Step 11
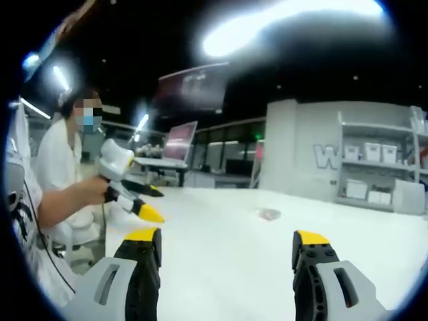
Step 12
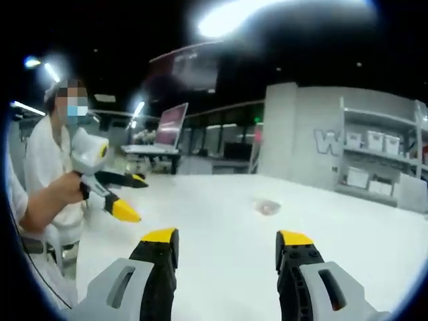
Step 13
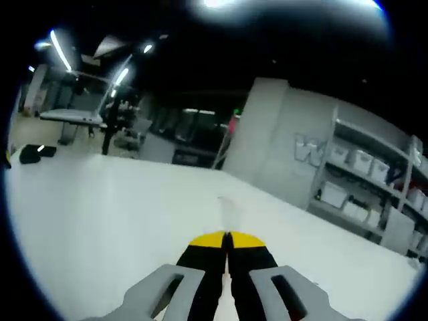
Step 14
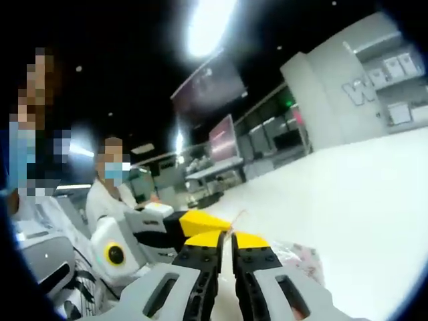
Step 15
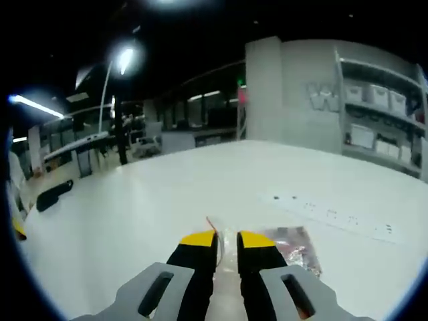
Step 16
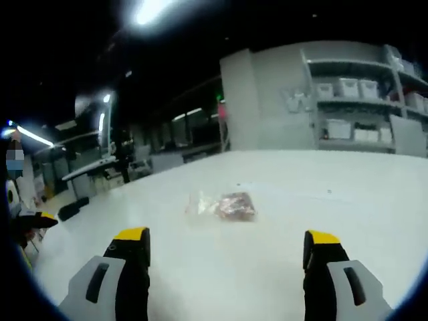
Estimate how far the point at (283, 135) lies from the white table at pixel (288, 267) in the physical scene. 90.3 inches.
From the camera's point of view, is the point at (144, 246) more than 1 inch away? Yes.
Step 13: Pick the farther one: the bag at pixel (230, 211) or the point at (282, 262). The bag at pixel (230, 211).
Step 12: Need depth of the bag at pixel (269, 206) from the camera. 17.1 inches.
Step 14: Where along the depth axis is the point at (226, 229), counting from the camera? 4.5 inches.
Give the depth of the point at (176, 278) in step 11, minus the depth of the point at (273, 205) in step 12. -12.2 inches.
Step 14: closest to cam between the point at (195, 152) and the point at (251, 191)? The point at (251, 191).
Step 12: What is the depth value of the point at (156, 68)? 27.7 inches.
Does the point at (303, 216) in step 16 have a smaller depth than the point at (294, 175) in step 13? Yes.
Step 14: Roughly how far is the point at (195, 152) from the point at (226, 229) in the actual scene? 179.2 inches.
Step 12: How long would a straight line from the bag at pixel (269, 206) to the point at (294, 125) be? 96.2 inches.
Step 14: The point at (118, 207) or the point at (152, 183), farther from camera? The point at (152, 183).
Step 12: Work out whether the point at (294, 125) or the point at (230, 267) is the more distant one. The point at (294, 125).
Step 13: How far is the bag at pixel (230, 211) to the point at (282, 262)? 8.3 inches.
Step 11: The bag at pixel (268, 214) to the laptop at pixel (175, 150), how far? 25.1 inches.
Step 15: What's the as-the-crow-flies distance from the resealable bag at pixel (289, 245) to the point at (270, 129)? 92.3 inches.
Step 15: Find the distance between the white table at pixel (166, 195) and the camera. 10.3 inches.
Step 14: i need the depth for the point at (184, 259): 2.5 inches.
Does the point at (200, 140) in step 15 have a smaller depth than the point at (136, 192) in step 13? No.
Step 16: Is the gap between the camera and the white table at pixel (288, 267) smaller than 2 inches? No.
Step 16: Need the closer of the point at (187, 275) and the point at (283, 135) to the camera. The point at (187, 275).
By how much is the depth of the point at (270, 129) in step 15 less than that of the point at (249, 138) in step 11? 59.1 inches.
